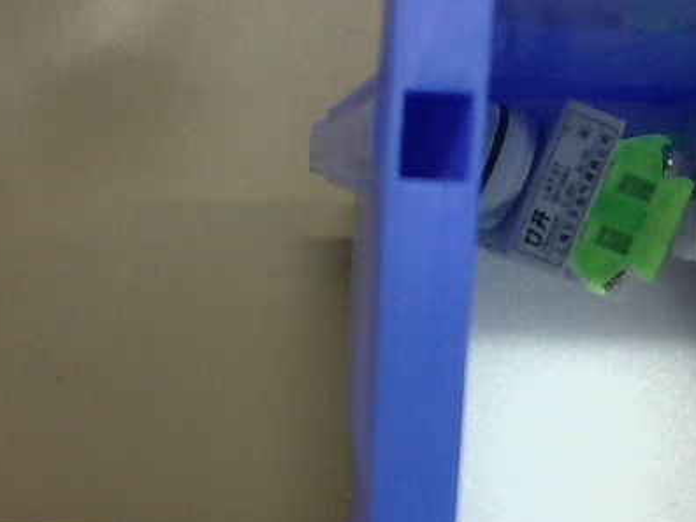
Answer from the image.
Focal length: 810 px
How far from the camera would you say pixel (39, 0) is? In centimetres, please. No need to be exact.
28
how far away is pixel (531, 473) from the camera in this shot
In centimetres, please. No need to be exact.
30
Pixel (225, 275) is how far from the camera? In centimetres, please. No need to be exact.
29
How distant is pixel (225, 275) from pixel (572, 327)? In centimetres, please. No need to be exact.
13
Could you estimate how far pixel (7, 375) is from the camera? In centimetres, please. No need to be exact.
28
